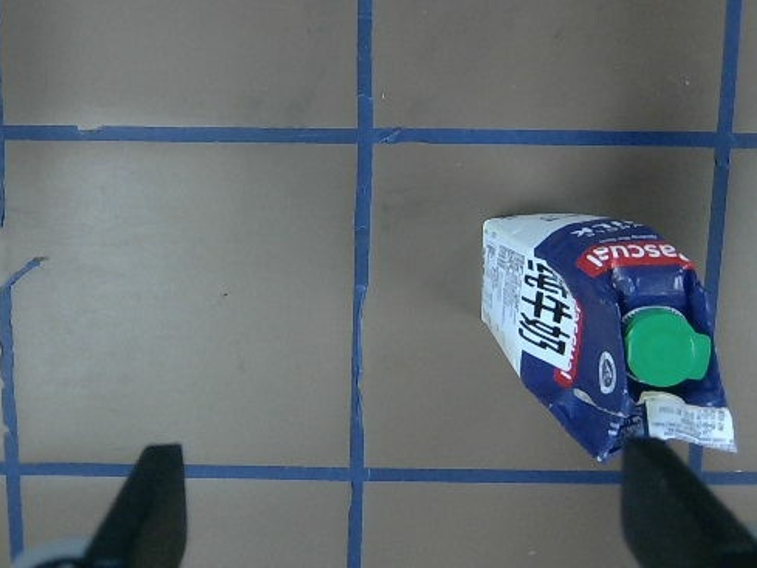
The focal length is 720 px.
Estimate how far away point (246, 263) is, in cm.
49.0
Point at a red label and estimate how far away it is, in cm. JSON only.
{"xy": [601, 257], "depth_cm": 32.2}
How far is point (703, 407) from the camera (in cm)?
29.7
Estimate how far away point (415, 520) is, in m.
0.515
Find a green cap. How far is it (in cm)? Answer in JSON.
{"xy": [667, 352], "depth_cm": 29.8}
